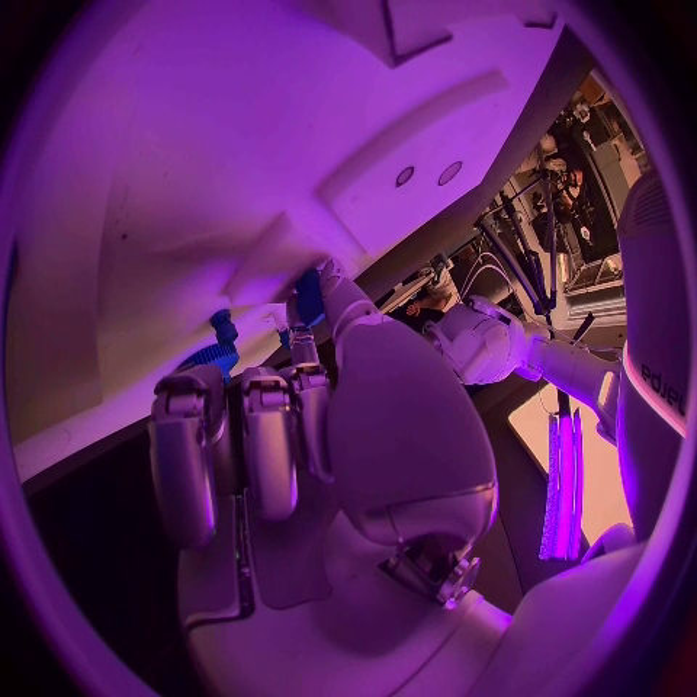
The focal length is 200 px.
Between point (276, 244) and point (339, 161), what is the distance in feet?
0.132

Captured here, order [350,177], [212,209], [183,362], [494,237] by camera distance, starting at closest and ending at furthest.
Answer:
[212,209] < [350,177] < [183,362] < [494,237]

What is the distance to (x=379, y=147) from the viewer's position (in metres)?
0.068

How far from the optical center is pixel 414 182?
0.100m

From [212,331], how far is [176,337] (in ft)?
0.097

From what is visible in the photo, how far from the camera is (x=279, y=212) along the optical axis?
0.241 ft

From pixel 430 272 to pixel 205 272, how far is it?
1.627 metres

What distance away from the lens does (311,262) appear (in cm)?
11.9

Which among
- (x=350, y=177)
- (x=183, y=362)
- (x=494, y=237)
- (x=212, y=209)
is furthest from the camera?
(x=494, y=237)

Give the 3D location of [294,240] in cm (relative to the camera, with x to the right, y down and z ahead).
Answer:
(-2.4, -4.2, 8.8)

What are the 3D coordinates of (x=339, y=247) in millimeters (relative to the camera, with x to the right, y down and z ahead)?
(-3, -57, 133)

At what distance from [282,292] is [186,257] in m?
0.073

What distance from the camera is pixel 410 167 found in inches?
3.33

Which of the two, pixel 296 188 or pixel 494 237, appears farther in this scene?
pixel 494 237

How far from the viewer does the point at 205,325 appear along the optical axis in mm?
107

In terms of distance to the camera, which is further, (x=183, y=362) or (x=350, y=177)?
(x=183, y=362)

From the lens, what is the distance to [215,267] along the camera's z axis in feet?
0.243

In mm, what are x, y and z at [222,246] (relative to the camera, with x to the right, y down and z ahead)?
(-49, -33, 67)

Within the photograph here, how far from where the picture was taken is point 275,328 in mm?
212

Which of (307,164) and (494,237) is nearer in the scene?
(307,164)

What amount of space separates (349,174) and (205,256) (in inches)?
2.63

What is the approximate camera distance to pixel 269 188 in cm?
5.9

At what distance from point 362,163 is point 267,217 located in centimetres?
4.5
